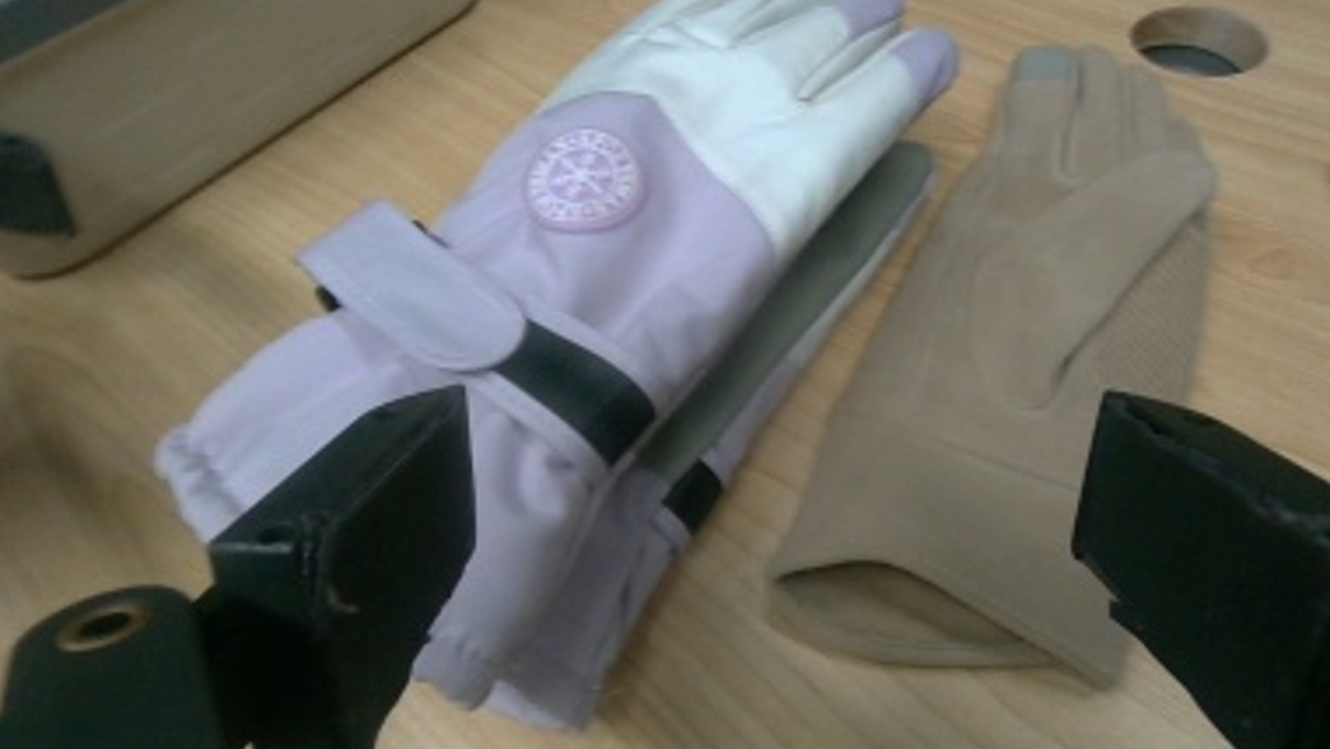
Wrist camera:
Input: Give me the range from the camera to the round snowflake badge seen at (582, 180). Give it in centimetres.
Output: Roughly 18.2cm.
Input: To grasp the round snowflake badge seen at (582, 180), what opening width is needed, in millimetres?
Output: Roughly 28mm.
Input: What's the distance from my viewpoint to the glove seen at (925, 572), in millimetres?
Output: Roughly 177mm.
